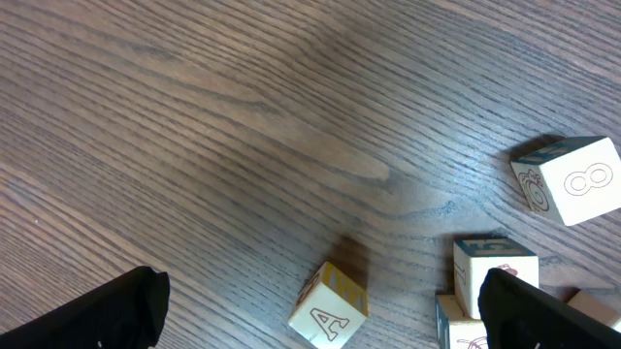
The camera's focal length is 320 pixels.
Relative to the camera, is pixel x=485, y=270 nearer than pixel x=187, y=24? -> yes
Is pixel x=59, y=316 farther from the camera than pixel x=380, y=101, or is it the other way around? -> pixel x=380, y=101
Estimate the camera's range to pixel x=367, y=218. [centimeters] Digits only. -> 18.3
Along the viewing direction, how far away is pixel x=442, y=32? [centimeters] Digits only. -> 16.9
